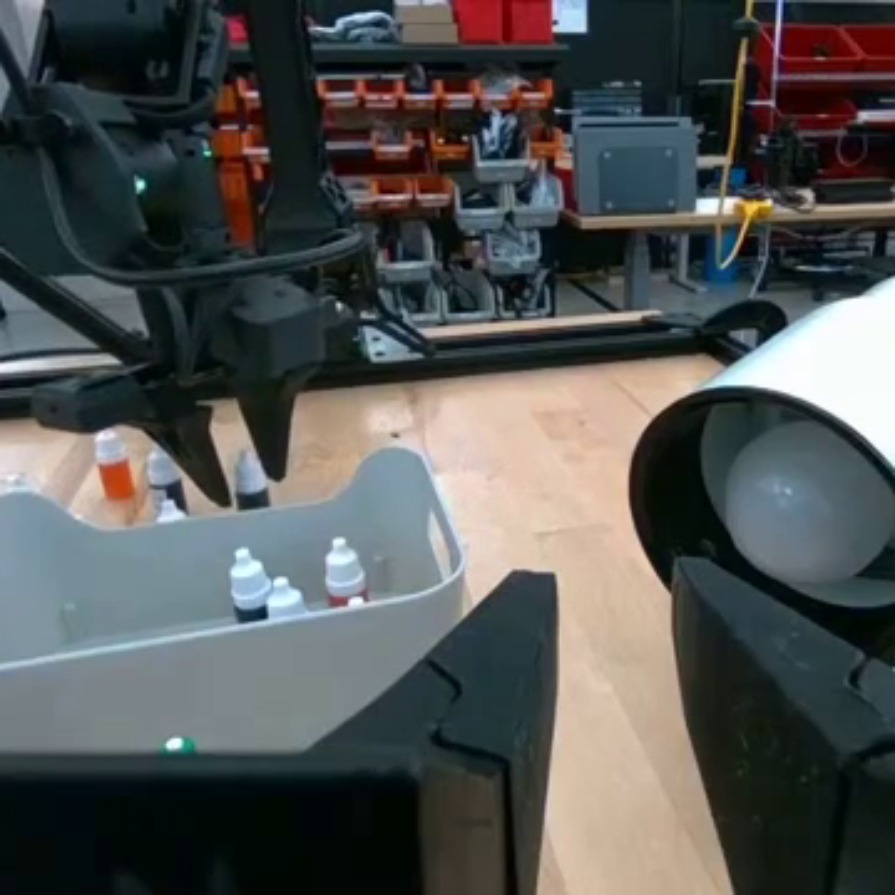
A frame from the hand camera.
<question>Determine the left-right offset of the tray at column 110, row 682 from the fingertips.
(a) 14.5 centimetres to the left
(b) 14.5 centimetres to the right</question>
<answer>a</answer>
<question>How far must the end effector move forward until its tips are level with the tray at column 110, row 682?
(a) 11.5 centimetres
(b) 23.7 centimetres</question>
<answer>a</answer>
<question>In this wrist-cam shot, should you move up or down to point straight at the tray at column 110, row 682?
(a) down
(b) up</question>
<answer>a</answer>
